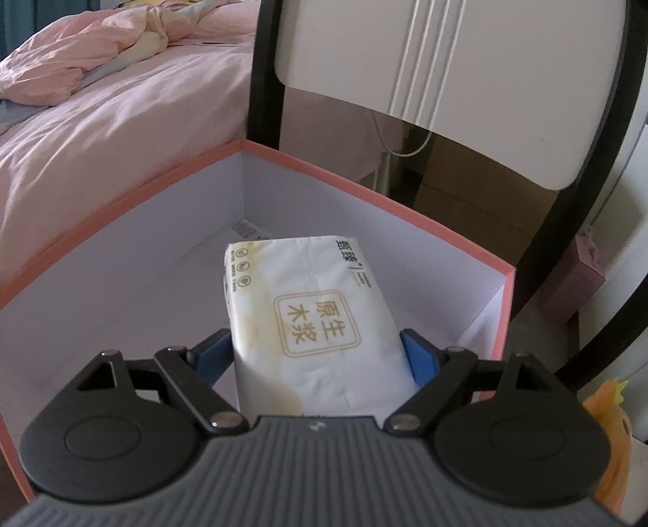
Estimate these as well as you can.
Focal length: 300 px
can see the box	yes
